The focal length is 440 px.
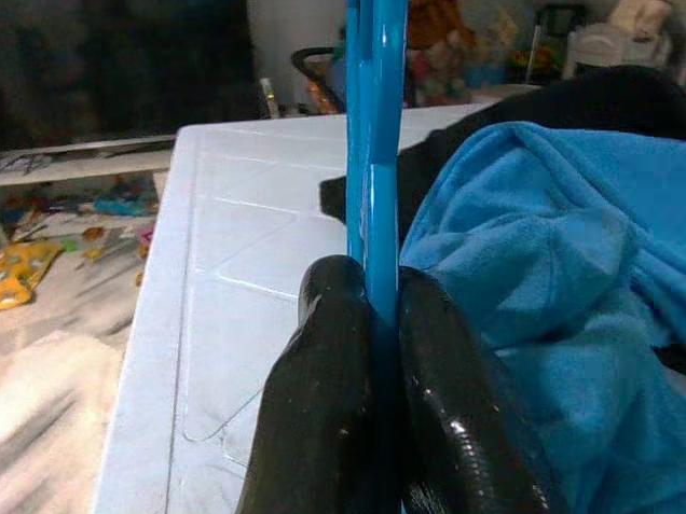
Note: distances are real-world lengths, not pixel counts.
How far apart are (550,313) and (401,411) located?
0.057m

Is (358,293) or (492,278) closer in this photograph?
(358,293)

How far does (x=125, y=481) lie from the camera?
176mm

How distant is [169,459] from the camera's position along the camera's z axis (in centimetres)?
18.4

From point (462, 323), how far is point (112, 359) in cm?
145.5

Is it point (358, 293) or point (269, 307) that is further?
point (269, 307)

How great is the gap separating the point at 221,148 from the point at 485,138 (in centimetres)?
43.7

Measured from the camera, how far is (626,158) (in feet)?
0.690

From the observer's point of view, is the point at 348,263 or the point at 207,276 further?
the point at 207,276

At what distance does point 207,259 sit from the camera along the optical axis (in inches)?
12.84

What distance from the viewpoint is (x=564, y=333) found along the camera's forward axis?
111 mm

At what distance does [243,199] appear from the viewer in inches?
16.62

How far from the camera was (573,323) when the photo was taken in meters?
0.113

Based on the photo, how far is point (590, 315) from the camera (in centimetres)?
11.8

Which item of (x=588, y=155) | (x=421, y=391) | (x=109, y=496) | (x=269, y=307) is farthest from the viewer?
(x=269, y=307)

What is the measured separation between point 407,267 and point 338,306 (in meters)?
0.025

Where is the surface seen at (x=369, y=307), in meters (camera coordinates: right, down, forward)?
(0.005, 0.009, 0.079)

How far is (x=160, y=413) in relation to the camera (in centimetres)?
20.5

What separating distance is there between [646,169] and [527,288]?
0.146 m

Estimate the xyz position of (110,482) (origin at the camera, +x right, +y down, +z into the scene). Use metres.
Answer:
(-0.094, 0.092, 0.176)

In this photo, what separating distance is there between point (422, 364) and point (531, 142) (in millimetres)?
169

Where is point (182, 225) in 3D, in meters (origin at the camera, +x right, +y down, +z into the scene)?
(-0.138, -0.027, 0.376)

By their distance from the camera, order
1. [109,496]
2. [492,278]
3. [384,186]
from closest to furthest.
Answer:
[384,186] < [492,278] < [109,496]
